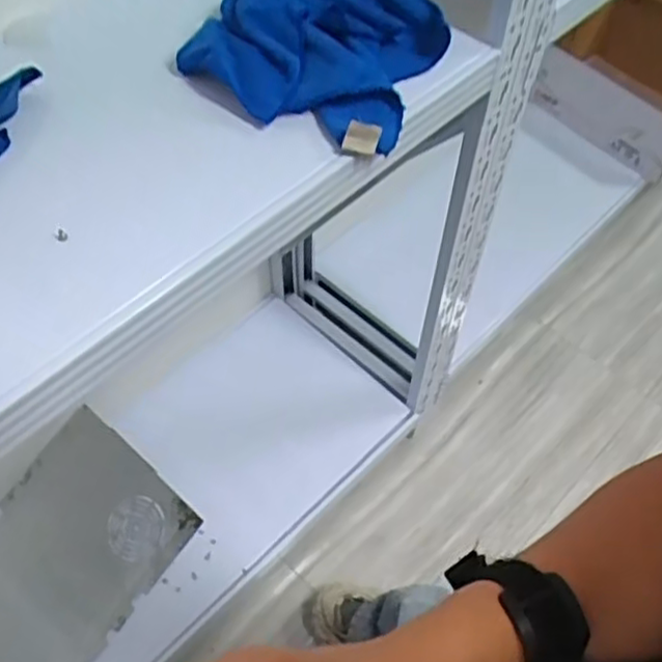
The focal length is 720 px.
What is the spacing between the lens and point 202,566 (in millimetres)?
1195

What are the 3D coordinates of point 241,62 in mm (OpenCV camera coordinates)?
(-85, -252, 669)

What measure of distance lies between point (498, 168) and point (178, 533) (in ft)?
2.402

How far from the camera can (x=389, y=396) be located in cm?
140.2

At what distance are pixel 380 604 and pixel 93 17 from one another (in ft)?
3.034

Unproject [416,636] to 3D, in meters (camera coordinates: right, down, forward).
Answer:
(0.038, 0.136, 0.321)

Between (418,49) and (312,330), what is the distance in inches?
30.78

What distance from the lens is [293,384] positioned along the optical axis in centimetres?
139.7

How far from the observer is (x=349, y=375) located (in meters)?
1.421

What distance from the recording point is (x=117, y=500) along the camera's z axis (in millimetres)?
1204

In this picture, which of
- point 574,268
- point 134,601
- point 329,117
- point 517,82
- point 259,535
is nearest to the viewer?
point 329,117

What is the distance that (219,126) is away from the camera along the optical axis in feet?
2.244

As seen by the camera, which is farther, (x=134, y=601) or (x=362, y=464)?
(x=362, y=464)

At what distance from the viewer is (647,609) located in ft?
1.155

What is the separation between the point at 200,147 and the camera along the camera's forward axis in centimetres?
70.8

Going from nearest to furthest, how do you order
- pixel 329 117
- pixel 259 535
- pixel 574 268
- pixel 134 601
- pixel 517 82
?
pixel 329 117 → pixel 517 82 → pixel 134 601 → pixel 259 535 → pixel 574 268

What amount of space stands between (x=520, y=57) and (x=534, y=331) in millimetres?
896

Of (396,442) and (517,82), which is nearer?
(517,82)

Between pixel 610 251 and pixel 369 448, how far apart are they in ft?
2.548

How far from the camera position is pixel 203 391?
4.424 ft

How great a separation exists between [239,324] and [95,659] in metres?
0.634

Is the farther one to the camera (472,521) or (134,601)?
(472,521)

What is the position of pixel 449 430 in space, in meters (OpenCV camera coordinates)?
(0.244, 0.204, 1.481)
